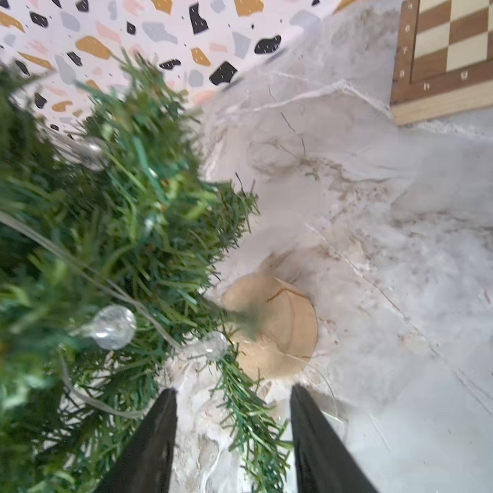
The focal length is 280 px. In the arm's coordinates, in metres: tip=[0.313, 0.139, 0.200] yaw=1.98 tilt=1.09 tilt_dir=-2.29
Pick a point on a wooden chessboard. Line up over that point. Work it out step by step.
Wooden chessboard: pixel (481, 52)
Spot straight below the gripper: (381, 399)
Error right in the image ≈ 0.135 m
Error up in the image ≈ 0.234 m
Image right, in the arm's axes = (cos(yaw), sin(yaw)) = (cos(1.98), sin(1.98)) = (-0.398, 0.917)
Image up, in the arm's axes = (-sin(yaw), cos(yaw)) = (-0.917, -0.398)
Move = error right × image right + error up × image up = 0.135 × (-0.398, 0.917) + 0.234 × (-0.917, -0.398) = (-0.268, 0.031) m
Target = tip + move = (0.313, 0.139) + (-0.268, 0.031) = (0.045, 0.170) m
Length of the move = √((-0.268)² + 0.031²) = 0.270 m
Lined up to begin with (within 0.02 m)? 0.270 ≥ 0.02, so no
